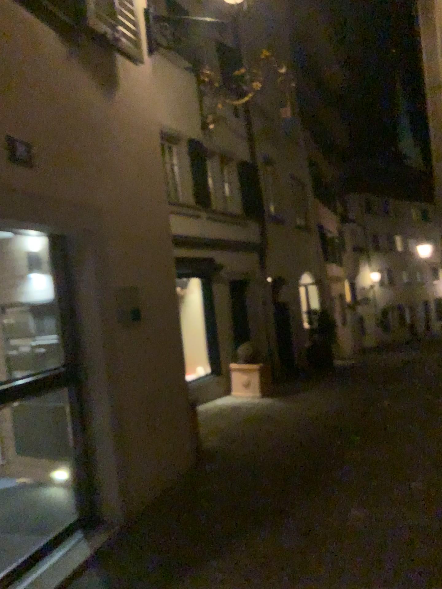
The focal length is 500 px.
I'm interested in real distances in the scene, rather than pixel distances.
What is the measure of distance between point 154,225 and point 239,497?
2.40m

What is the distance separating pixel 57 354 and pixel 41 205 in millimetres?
1216

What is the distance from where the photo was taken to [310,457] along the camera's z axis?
4871 millimetres

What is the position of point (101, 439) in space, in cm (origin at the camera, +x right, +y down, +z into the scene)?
(-84, 108, 354)

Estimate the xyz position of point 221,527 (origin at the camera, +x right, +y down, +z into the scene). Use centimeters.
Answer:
(1, 167, 347)

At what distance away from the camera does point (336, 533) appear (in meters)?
3.27

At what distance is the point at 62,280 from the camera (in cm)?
370

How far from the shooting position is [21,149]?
2.81 metres

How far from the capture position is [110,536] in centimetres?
337

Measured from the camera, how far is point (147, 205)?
4.36 m

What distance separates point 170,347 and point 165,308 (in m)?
0.35

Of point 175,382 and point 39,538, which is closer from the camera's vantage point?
point 39,538

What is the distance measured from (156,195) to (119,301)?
130 centimetres

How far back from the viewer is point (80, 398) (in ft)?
11.7

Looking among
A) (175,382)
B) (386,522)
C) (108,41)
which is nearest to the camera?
(386,522)

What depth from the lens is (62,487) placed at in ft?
14.7

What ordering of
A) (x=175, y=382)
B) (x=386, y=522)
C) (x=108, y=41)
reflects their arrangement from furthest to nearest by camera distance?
1. (x=175, y=382)
2. (x=108, y=41)
3. (x=386, y=522)

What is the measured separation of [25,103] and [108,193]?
951 mm

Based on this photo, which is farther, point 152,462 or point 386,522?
point 152,462

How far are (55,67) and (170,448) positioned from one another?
10.0ft

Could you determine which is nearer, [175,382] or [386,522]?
[386,522]

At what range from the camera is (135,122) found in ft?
14.0

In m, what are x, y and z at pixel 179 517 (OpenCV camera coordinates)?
(-0.30, 1.69, 3.65)
